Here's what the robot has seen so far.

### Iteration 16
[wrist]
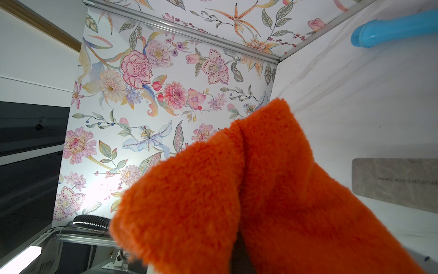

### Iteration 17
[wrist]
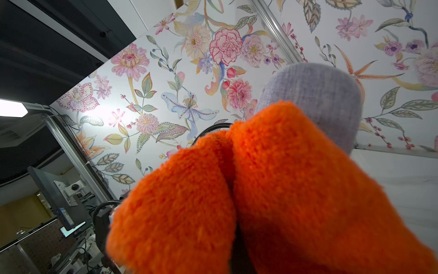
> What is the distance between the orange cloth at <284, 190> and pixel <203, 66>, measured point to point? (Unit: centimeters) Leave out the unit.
72.9
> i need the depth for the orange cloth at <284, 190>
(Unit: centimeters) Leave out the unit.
5.6
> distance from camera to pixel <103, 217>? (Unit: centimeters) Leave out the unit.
32.5
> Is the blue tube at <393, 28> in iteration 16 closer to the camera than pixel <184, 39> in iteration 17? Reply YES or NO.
YES
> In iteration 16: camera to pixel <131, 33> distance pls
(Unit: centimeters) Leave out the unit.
74.3
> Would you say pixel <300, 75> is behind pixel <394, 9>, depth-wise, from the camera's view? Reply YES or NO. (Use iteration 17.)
NO
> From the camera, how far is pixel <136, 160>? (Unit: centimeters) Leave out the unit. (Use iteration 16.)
79.1
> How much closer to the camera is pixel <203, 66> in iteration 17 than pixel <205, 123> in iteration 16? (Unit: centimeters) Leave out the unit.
11.0
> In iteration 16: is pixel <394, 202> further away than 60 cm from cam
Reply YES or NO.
NO
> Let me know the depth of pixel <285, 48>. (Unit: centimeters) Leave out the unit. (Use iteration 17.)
71.2
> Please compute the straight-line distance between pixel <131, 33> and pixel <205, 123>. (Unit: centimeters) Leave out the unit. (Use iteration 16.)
54.2
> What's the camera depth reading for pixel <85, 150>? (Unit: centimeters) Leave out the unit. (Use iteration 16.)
75.1
